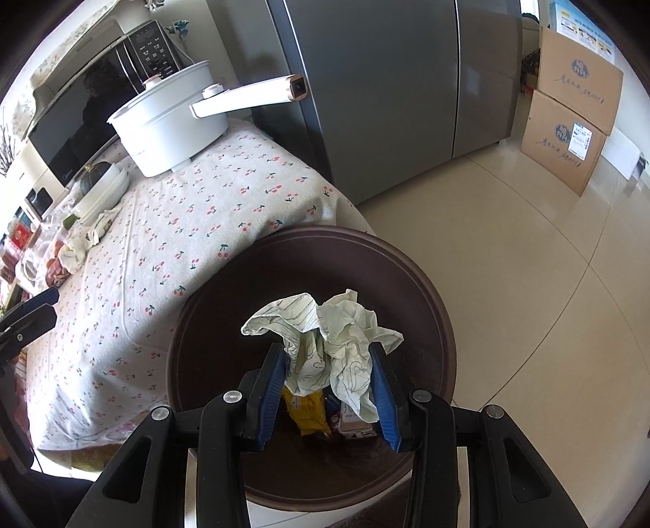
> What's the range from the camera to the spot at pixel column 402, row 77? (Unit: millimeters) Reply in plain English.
Maybe 356 mm.
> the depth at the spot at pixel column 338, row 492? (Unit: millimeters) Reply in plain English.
It's roughly 137 mm from the lens.
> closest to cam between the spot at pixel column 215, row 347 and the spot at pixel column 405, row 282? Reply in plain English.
That would be the spot at pixel column 405, row 282.
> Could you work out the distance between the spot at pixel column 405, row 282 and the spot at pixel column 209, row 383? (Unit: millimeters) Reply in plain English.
approx 229 mm
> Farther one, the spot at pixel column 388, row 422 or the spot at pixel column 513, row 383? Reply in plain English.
The spot at pixel column 513, row 383 lies farther out.
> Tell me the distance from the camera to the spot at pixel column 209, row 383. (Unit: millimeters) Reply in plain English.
The camera is 240 mm from the spot at pixel column 209, row 383.
